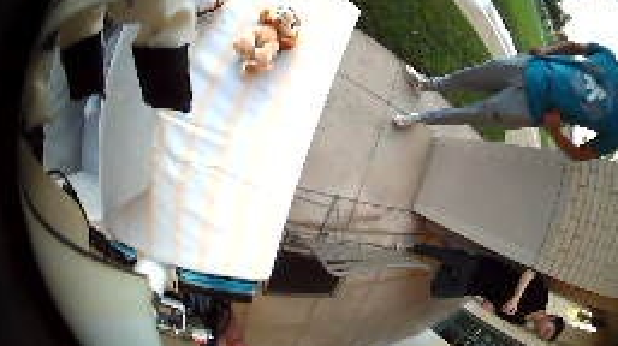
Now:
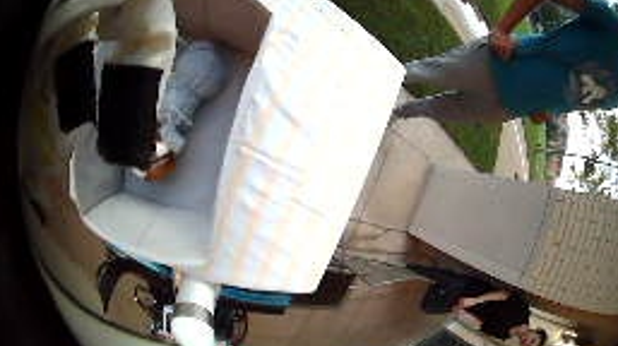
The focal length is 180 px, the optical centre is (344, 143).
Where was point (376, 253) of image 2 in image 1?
[378, 234]
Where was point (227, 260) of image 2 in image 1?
[166, 239]
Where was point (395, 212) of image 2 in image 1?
[397, 190]
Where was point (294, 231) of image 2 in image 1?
[225, 207]
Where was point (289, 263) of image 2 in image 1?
[228, 244]
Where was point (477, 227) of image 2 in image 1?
[487, 202]
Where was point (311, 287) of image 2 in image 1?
[262, 274]
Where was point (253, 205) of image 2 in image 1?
[177, 176]
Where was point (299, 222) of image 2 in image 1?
[228, 195]
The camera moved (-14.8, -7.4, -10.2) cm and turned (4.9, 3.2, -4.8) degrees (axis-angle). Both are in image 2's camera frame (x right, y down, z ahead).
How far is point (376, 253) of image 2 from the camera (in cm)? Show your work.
In image 1: (378, 234)
Lens distortion: too large to triangulate
Depth by eye ≈ 154.5 cm
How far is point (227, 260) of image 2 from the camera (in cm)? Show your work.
In image 1: (166, 239)
Lens distortion: too large to triangulate
Depth by eye ≈ 30.4 cm
